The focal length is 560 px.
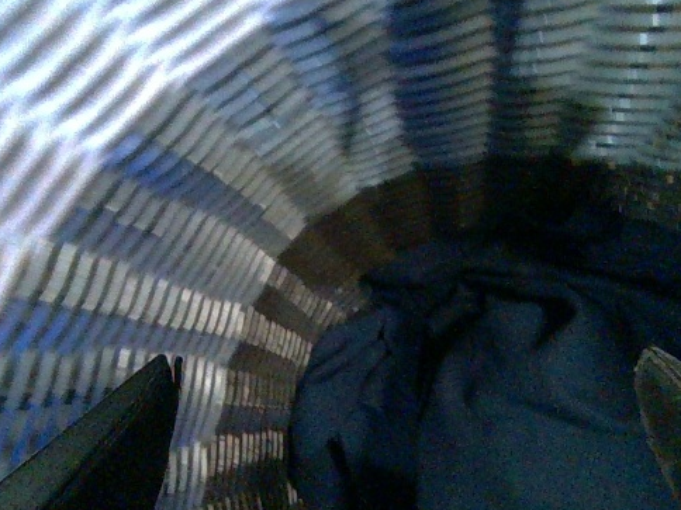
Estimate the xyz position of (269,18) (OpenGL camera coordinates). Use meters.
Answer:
(-0.020, 0.067, -0.156)

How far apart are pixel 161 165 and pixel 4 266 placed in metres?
0.051

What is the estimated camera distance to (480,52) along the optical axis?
19.8 centimetres

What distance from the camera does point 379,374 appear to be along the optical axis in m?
0.370

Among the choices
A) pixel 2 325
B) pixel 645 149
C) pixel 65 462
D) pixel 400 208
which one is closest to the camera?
pixel 65 462

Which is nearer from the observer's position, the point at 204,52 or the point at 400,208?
the point at 204,52

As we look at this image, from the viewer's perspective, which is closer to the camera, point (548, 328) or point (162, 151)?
point (162, 151)

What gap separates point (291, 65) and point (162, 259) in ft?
0.282

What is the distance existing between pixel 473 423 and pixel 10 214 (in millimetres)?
231

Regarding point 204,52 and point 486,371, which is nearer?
point 204,52

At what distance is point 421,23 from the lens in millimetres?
179

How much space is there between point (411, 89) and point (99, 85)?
121 millimetres

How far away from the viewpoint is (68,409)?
0.591 feet

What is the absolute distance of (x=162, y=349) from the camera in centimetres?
23.1

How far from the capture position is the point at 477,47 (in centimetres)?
19.4

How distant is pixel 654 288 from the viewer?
29.1 centimetres

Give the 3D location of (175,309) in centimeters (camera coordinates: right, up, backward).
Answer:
(-6.8, -2.3, -23.3)

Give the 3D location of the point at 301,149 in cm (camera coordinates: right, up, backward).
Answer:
(-1.6, 4.3, -22.6)

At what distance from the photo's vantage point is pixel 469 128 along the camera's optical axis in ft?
0.821

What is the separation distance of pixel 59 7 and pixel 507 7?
128mm

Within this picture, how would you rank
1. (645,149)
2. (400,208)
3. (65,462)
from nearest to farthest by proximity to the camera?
(65,462) → (645,149) → (400,208)

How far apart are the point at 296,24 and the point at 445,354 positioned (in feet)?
0.705

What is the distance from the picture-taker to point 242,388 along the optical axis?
1.008 ft
